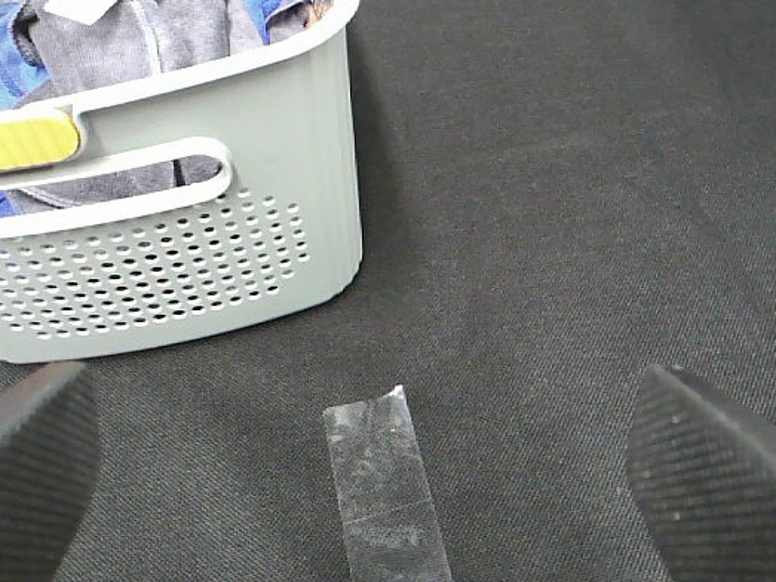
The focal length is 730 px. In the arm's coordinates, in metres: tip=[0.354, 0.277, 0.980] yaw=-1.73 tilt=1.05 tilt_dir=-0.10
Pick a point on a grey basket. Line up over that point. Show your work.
Grey basket: at (193, 272)
Going straight down, the gripper lands: below the picture
Gap right in the picture: about -0.102 m
Gap up in the picture: about 0.161 m
Picture right, in the arm's axes = (cos(yaw), sin(yaw)) = (cos(-1.73), sin(-1.73)) = (-0.159, -0.987)
Picture up, in the arm's axes = (-sin(yaw), cos(yaw)) = (0.987, -0.159)
Move = gap right * picture right + gap up * picture up = -0.102 * (-0.159, -0.987) + 0.161 * (0.987, -0.159) = (0.175, 0.075) m
New position = tip + move = (0.354, 0.277) + (0.175, 0.075) = (0.529, 0.352) m
Length of the move = sqrt(0.175^2 + 0.075^2) = 0.190 m
Lined up already (within 0.02 m)? 0.190 >= 0.02, so no
